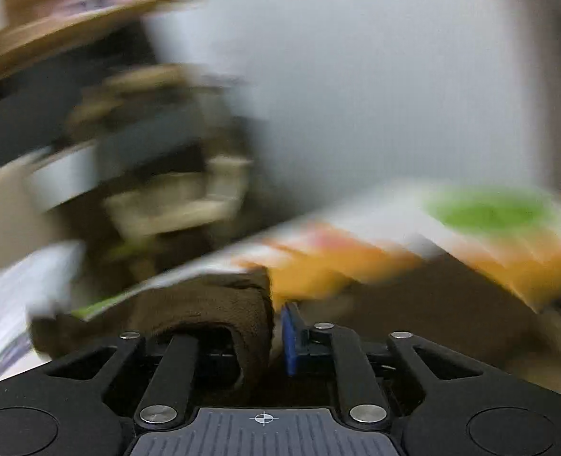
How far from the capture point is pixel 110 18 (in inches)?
53.98

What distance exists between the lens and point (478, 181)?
74.4cm

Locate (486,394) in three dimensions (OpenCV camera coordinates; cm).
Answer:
(4.4, 3.5, 6.1)

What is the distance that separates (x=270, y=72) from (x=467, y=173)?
0.799m

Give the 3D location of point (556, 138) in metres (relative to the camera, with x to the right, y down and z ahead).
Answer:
(0.647, -0.206, 0.629)

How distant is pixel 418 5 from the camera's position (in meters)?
0.636

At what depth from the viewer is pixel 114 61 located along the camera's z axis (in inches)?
34.20

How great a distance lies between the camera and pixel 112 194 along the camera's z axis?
3.793ft

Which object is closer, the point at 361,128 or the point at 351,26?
the point at 351,26

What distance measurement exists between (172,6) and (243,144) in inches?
39.62

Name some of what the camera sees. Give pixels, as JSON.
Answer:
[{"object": "brown garment", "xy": [205, 306]}]

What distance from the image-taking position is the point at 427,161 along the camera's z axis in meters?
0.856

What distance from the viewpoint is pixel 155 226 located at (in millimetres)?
1123

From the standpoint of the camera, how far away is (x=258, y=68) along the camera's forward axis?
127.8cm

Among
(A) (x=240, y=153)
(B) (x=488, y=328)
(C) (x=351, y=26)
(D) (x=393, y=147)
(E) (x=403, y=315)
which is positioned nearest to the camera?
(B) (x=488, y=328)

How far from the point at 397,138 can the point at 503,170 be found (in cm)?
31.2

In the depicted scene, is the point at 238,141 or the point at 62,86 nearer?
the point at 238,141

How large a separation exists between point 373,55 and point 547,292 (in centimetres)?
77.7
